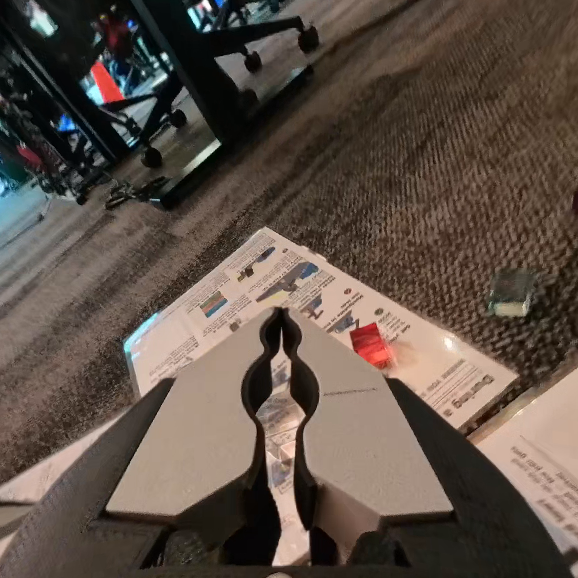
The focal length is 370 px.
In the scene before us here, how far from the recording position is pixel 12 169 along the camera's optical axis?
4800mm

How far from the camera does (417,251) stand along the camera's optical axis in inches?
15.48

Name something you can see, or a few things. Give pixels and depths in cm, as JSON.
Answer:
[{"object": "red cube", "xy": [371, 343], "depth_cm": 30.1}]

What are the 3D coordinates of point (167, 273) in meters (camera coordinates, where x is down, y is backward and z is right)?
(-0.019, -0.660, -0.217)

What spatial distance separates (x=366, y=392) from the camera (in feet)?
0.291

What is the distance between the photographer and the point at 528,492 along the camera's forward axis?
19.7 cm

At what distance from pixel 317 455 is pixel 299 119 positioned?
3.021 ft

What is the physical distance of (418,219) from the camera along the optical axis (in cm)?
43.1

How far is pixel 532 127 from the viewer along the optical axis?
0.452 m

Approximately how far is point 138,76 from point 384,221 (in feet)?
16.858

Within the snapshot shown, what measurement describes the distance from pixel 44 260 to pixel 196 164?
656 mm

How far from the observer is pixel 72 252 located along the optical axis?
3.639ft

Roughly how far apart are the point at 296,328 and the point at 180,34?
96.5 centimetres

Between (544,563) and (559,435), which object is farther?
(559,435)

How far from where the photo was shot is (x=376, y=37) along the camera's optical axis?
1.053 meters

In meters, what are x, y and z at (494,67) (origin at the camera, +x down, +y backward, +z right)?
(-0.317, -0.606, 0.303)
